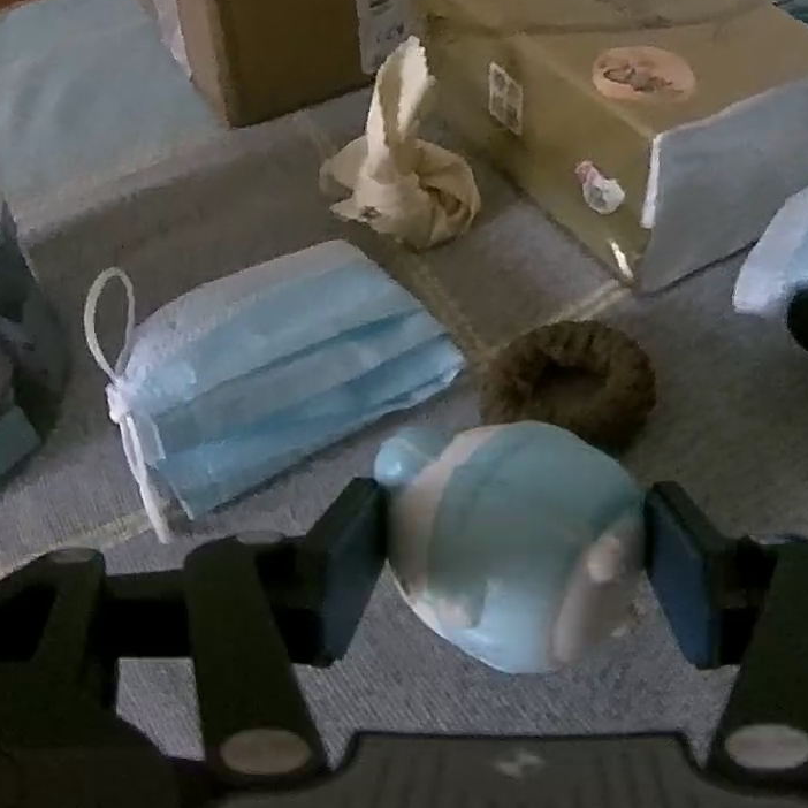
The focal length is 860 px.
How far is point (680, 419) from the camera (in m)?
0.224
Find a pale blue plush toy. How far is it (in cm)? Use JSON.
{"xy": [511, 527], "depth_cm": 12.6}
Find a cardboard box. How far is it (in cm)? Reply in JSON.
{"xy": [645, 96], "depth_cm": 22.6}
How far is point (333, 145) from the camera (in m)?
0.311
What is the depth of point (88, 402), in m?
0.226
